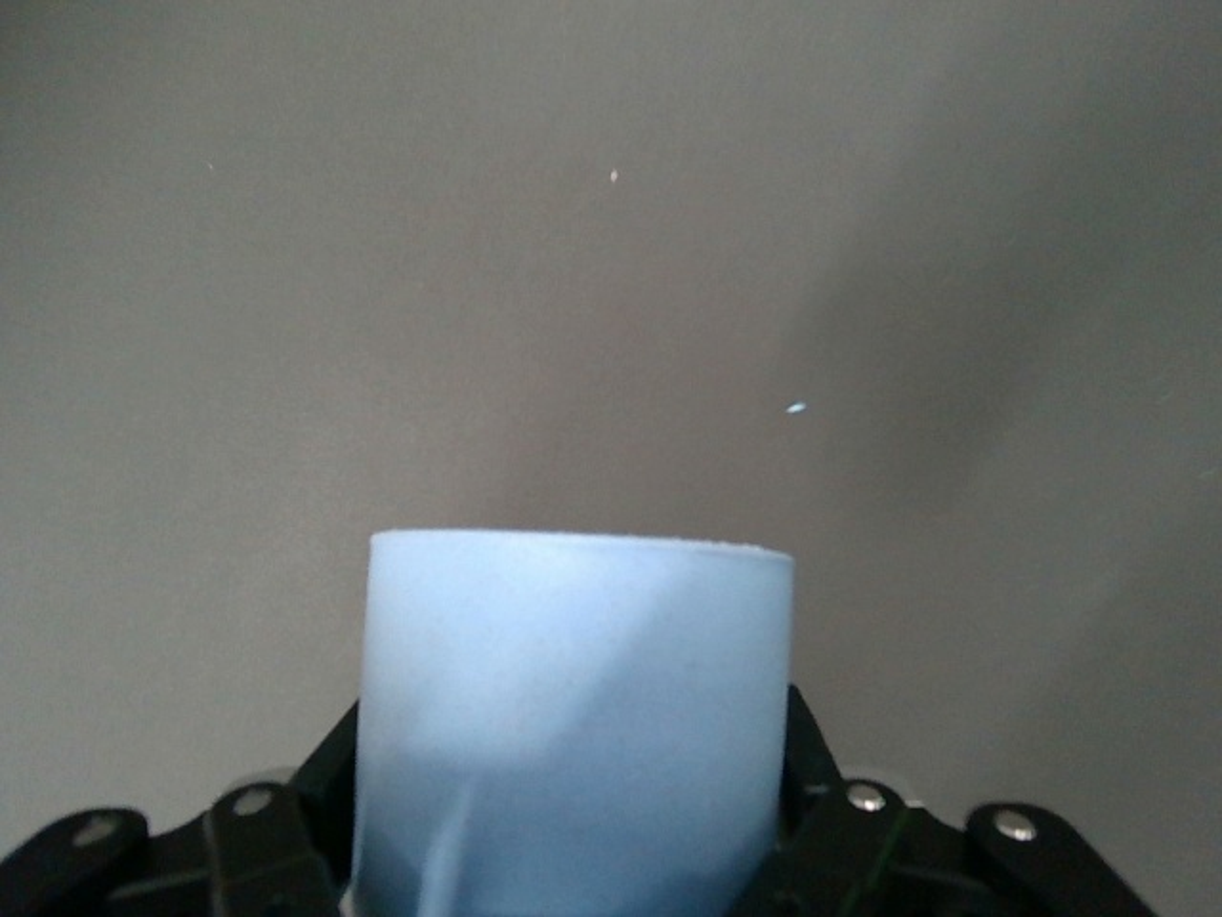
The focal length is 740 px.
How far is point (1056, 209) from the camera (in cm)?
36.7
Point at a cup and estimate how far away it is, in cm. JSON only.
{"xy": [569, 736], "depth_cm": 10.4}
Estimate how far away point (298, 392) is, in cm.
39.8
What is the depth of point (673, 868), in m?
0.107
